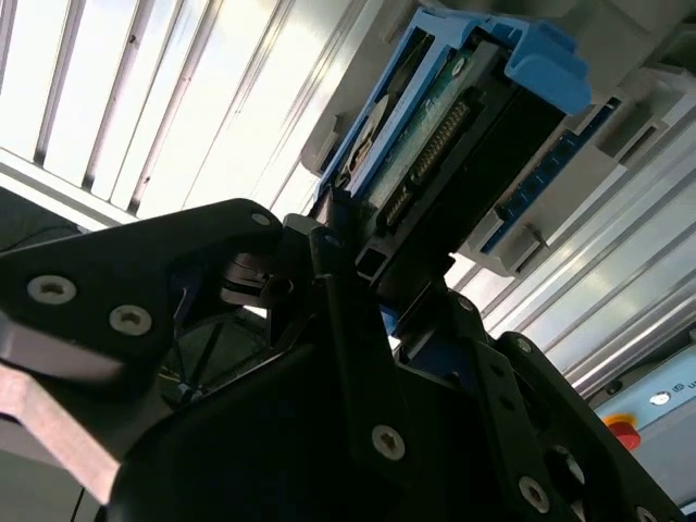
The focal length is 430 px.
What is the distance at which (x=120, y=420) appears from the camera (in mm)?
63

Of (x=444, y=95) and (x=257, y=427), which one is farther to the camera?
(x=444, y=95)

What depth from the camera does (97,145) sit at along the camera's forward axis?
342 millimetres

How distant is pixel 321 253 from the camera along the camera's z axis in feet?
0.355

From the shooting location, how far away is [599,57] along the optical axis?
0.161 m

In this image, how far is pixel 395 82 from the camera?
0.191m

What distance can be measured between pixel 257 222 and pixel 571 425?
0.089 meters

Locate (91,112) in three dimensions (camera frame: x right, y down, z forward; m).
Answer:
(-0.195, -0.113, 0.328)

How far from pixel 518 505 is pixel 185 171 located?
34.2 centimetres

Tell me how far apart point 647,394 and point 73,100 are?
1.811ft

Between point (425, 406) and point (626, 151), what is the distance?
0.296 m

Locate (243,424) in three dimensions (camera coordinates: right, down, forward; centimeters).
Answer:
(-1.6, 2.5, 6.5)

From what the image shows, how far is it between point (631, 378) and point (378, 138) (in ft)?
1.294

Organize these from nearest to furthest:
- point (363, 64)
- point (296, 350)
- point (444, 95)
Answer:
point (296, 350) < point (444, 95) < point (363, 64)

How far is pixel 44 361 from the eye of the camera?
0.202 ft

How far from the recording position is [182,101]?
0.321 metres

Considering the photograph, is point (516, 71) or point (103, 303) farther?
point (516, 71)

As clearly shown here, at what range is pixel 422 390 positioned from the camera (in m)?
0.087

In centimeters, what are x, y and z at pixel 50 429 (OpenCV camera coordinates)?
(-4.3, 2.5, 6.2)

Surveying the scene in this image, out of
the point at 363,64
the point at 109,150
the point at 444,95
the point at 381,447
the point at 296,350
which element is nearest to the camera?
the point at 381,447

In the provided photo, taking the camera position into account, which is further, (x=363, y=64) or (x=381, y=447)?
(x=363, y=64)

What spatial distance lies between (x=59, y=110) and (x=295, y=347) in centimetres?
34.7

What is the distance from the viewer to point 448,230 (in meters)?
0.120
